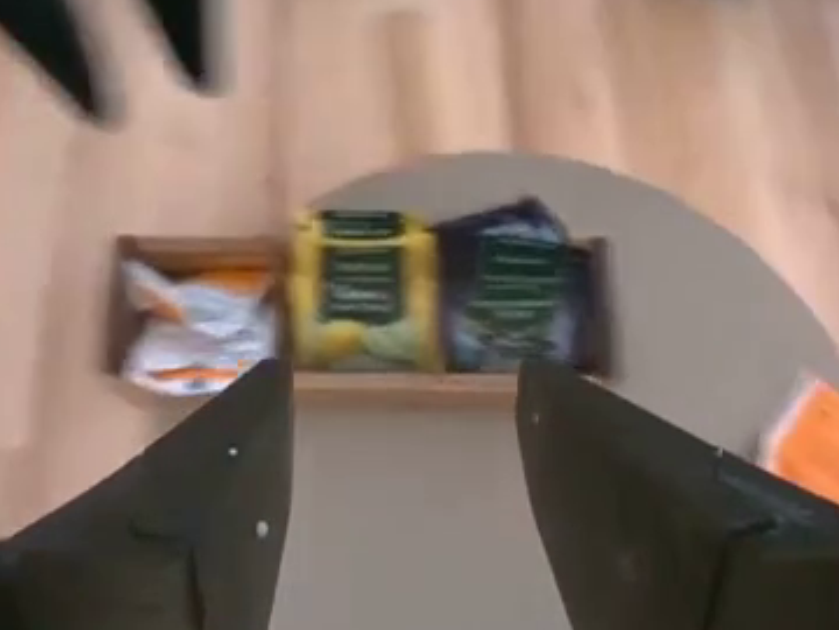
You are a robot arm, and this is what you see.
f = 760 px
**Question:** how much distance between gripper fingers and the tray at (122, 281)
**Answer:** 28.2 centimetres

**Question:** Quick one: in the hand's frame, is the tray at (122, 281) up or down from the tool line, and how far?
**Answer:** 8.2 centimetres down

